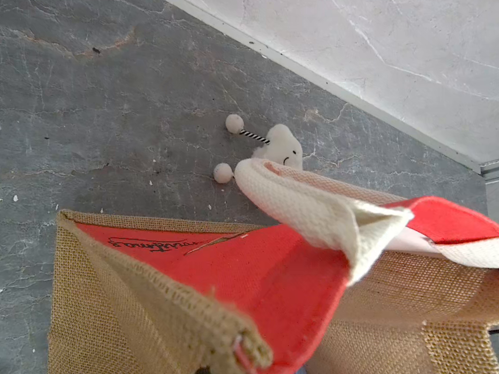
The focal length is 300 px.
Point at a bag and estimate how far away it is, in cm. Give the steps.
Location: (398, 345)
Opposite edges: (50, 329), (489, 328)
Size in pixels = √((489 - 50)² + (329 - 328)²) = 439 px
True size ≈ 29.3 cm
Distance from the camera = focal length · true size / size in pixels = 300 · 29.3 / 439 = 20.0 cm
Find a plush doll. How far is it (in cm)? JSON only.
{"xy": [281, 147], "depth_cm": 35.9}
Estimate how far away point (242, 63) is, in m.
0.40
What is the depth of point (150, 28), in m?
0.35
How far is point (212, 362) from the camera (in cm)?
8.2
